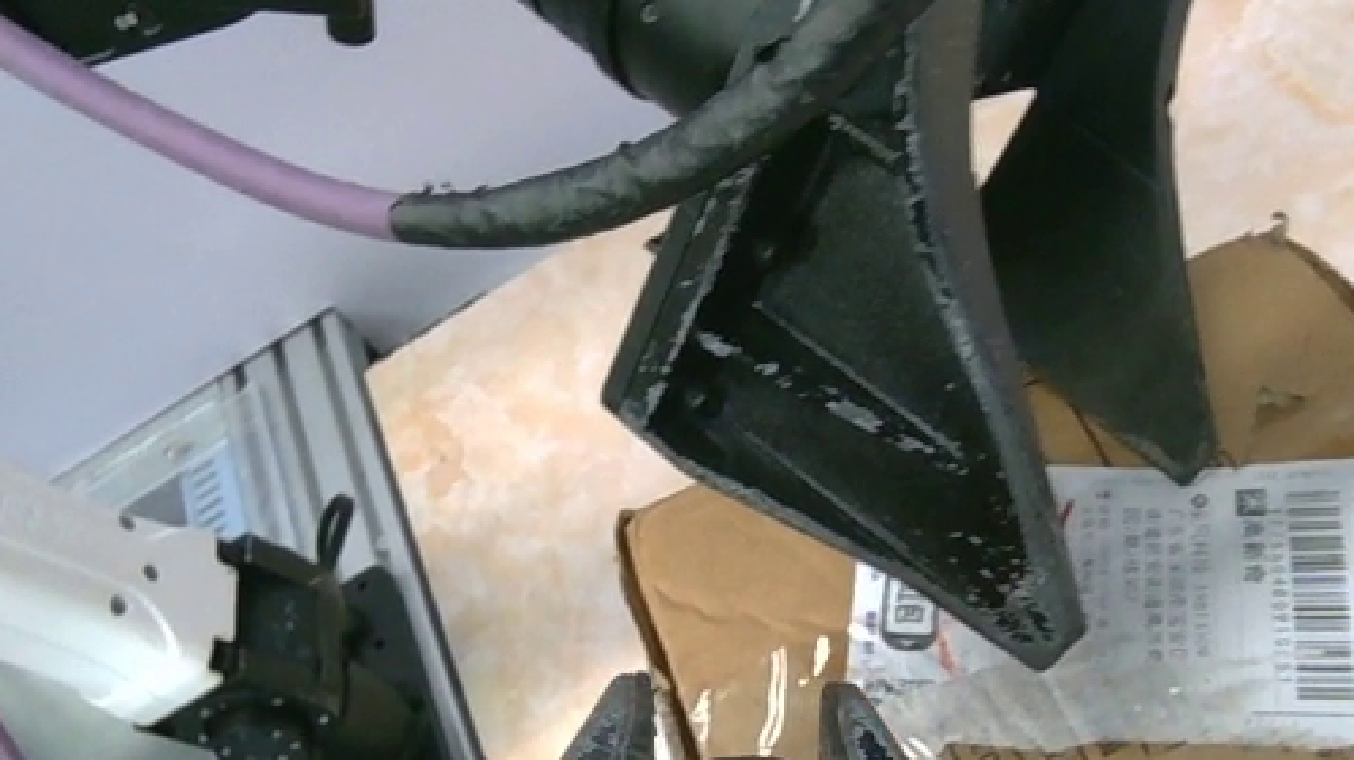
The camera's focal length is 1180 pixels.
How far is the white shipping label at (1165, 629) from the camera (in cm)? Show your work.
Actual size: about 5.9 cm
Edges: (1165, 476), (1165, 739)
Size in the image = 739 - 476 = 263 px
Depth = focal length * actual size / size in the image = 1180 * 5.9 / 263 = 26.5 cm
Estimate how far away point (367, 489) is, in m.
0.672
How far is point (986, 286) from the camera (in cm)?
17.3
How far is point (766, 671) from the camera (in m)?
0.269
